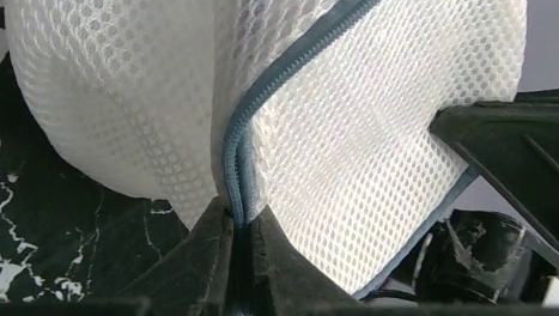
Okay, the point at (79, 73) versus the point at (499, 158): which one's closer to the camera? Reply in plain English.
The point at (79, 73) sits closer.

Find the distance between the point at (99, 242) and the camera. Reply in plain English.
I'd estimate 22.0 centimetres.

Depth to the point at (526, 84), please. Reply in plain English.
It's roughly 61.6 centimetres from the lens.

